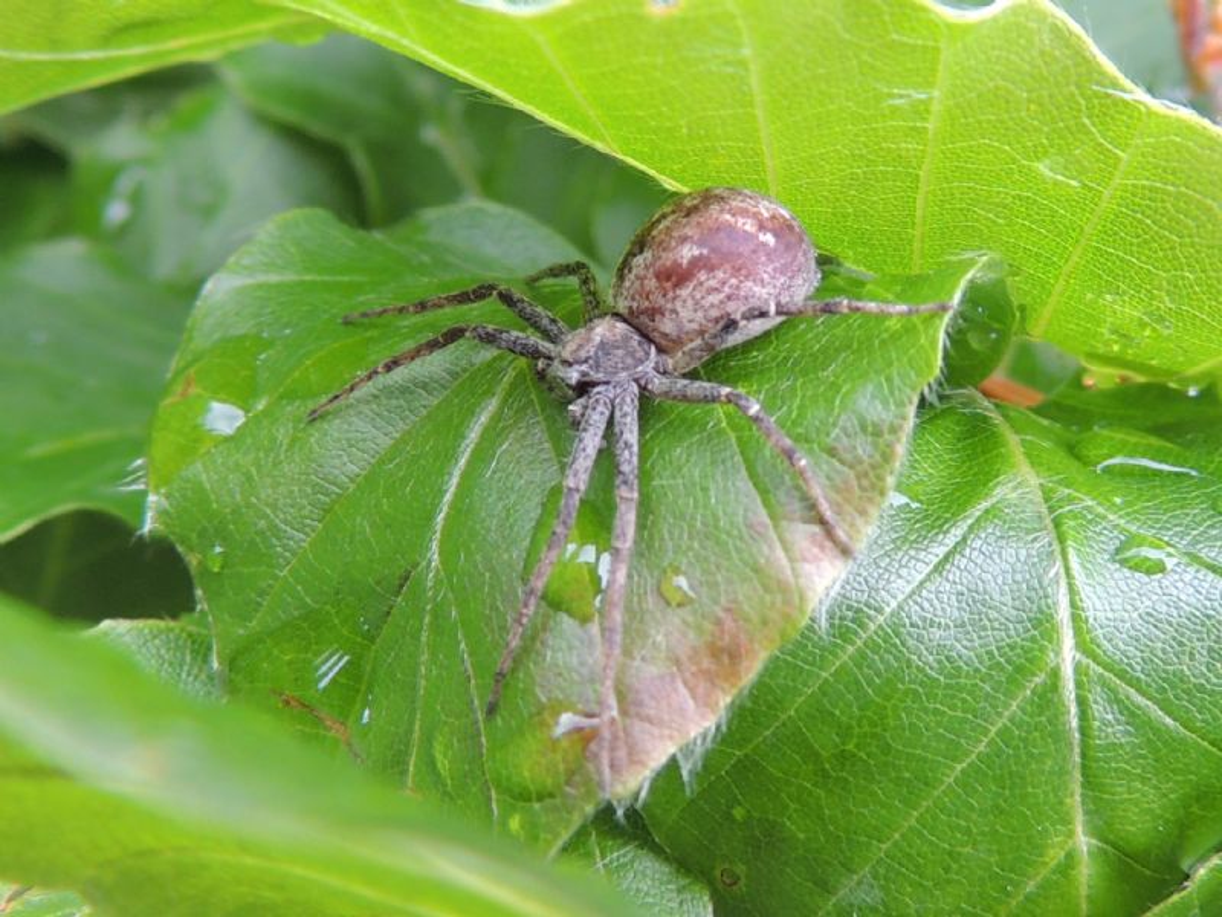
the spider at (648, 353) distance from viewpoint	2.8 in.
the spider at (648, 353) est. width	0.9 in.
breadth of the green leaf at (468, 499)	1.0 in.
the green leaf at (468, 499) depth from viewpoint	2.4 in.
